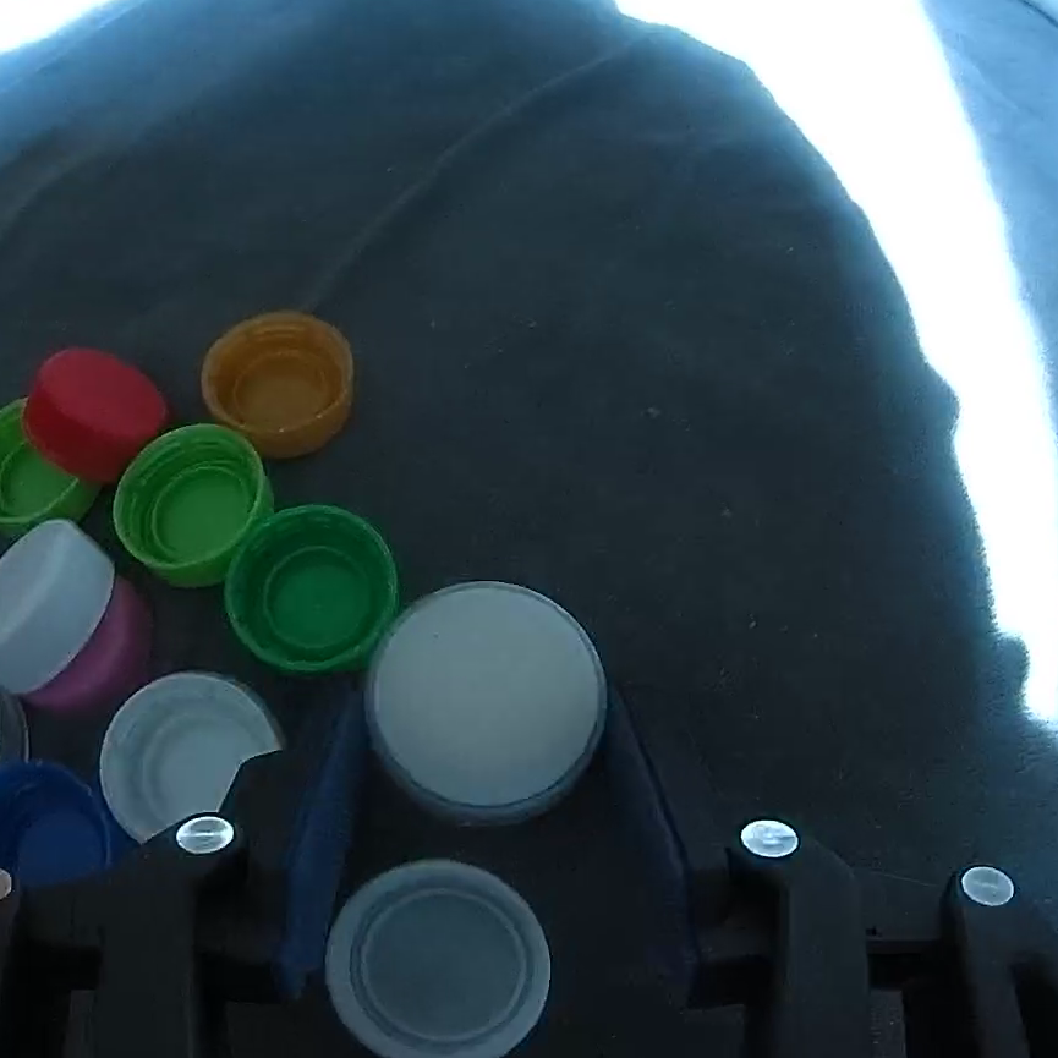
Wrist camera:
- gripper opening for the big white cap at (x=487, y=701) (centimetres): 3.7
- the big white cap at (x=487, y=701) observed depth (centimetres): 11.0
